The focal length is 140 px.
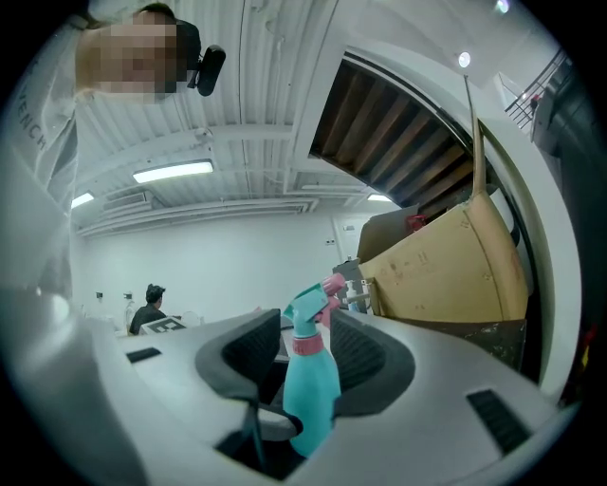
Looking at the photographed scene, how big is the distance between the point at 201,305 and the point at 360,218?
378.3cm

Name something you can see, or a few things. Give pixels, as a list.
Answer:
- bottle (313, 390)

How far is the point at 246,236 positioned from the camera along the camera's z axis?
8.492ft

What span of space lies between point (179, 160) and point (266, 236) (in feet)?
6.26

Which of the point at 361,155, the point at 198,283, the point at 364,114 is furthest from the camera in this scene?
the point at 198,283

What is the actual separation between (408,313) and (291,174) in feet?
7.11

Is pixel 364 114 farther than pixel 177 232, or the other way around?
pixel 177 232

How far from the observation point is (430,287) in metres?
0.31

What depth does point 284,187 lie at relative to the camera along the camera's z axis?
2.25 m

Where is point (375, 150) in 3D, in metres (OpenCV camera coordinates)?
(0.880, -1.129, 1.469)

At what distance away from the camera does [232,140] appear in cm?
154.6

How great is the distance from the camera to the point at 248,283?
2.34 m

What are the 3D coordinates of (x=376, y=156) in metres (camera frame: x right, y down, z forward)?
(0.935, -1.110, 1.561)

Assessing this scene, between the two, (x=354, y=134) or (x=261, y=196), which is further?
(x=261, y=196)

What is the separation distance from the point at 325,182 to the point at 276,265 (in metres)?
1.81

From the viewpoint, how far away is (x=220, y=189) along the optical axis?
7.697ft

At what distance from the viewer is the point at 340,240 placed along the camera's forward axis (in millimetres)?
3017

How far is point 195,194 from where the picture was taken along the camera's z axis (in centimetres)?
226.7
